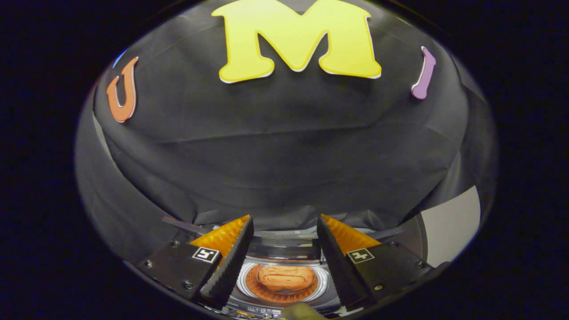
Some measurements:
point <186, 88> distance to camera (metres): 0.237
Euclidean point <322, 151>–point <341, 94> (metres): 0.217
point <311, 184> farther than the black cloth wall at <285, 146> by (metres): 0.200
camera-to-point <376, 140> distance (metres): 0.420
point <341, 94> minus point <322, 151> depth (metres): -0.161
